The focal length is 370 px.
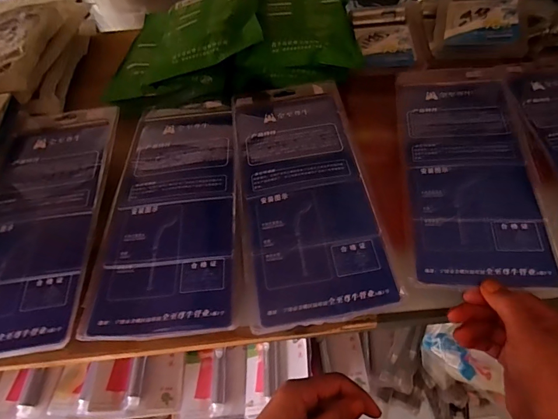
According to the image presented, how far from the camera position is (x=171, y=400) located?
77.6cm

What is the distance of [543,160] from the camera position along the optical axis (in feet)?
1.302

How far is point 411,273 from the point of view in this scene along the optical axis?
0.337 meters

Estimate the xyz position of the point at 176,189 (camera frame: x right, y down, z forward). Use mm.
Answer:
(-115, -22, 426)

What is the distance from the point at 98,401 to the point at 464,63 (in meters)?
0.889

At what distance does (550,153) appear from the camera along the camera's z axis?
0.407 m

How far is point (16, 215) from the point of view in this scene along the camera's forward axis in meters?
0.435

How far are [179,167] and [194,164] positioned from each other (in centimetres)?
1.8

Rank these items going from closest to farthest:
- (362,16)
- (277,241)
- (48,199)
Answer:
(277,241) < (48,199) < (362,16)

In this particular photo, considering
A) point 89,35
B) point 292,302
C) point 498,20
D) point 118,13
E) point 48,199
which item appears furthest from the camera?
point 118,13

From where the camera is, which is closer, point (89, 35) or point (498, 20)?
point (498, 20)

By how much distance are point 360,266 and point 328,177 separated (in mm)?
113

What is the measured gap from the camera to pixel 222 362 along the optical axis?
2.625 ft

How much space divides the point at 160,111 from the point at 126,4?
1581mm

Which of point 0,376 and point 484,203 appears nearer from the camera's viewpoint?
point 484,203

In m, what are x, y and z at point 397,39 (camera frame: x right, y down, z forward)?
(0.194, -0.274, 0.582)

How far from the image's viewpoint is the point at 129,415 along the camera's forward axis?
0.747m

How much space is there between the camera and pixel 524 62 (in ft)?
1.680

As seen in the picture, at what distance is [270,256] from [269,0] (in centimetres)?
44.9

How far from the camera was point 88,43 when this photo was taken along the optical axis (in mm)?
703

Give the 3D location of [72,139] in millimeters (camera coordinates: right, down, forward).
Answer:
(-267, -91, 499)

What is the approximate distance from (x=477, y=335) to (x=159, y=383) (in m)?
0.680
